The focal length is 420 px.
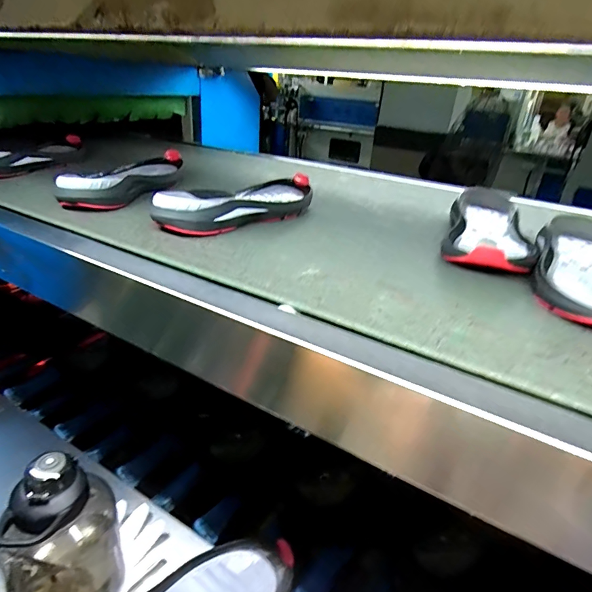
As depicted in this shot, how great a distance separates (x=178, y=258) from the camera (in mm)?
509

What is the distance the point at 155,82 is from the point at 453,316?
93.0cm

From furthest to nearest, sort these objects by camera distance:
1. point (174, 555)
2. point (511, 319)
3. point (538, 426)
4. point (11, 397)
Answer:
point (11, 397) → point (174, 555) → point (511, 319) → point (538, 426)

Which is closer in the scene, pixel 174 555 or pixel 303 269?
pixel 303 269

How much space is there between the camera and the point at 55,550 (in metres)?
0.530

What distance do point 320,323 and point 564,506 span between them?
0.464 metres

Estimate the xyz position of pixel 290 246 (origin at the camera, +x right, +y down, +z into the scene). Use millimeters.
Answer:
(-8, -67, 560)

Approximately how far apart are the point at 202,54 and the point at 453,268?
2.934ft

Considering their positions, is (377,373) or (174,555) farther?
(174,555)

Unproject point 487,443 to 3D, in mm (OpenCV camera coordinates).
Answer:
(279, 215, 606)

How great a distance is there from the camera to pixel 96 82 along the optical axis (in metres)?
0.808

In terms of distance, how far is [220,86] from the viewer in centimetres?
121.8

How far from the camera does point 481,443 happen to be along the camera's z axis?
1.991 feet

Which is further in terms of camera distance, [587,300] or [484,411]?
[587,300]

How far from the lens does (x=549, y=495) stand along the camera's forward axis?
58.0 centimetres

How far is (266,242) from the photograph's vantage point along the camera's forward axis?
1.877 feet

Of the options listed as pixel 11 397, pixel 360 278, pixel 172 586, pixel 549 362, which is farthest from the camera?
pixel 11 397

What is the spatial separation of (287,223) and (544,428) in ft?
1.535

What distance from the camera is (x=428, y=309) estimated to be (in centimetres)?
43.6

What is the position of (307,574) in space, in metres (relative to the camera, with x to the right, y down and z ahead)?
(0.017, 0.408, 0.609)

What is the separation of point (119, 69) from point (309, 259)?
63.2 cm

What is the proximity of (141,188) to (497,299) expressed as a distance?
57.8cm

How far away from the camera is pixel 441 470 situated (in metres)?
0.619
